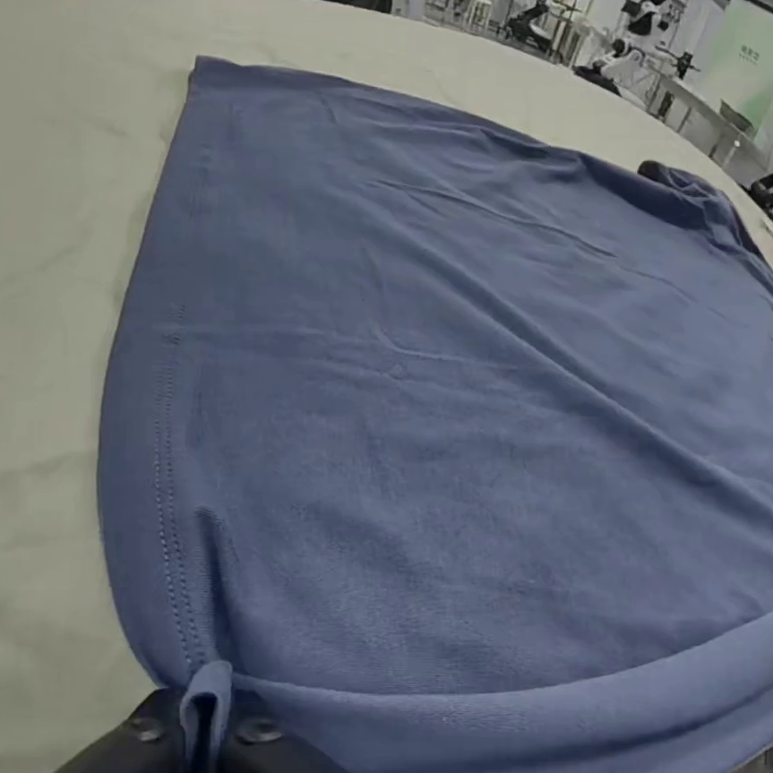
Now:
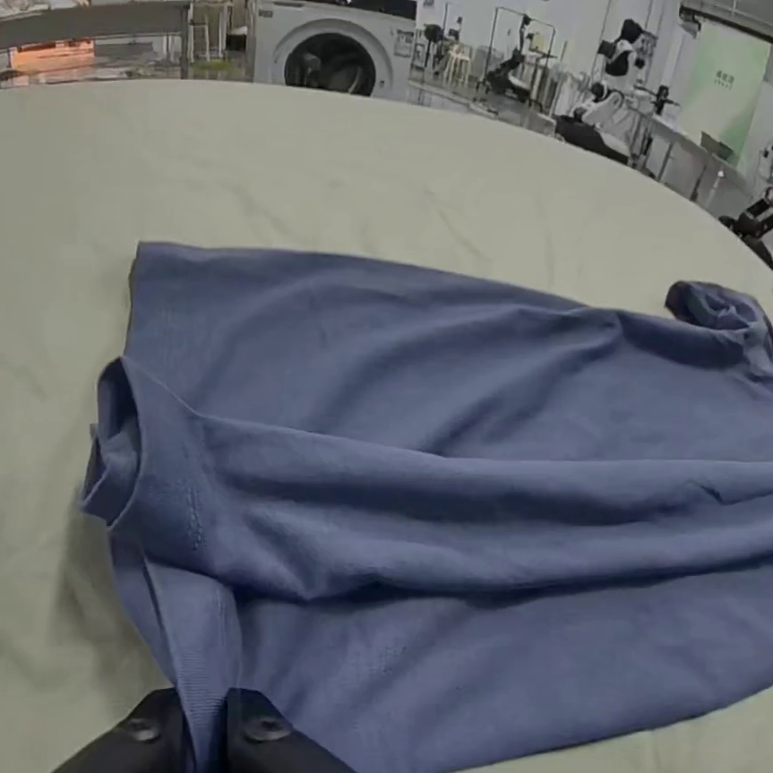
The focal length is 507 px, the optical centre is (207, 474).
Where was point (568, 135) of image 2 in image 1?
[582, 77]
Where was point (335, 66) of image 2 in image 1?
out of view
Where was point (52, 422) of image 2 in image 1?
[124, 146]
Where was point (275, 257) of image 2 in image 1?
[295, 78]
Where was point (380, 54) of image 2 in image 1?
out of view
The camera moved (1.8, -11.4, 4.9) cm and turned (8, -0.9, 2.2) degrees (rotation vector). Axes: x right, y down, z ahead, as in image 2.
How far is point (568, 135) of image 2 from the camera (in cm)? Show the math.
Same point in image 1: (582, 77)
Lens distortion: too large to triangulate
Depth ≈ 305.7 cm
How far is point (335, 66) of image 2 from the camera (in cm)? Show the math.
Same point in image 1: out of view, so can't triangulate
Depth ≈ 147.8 cm
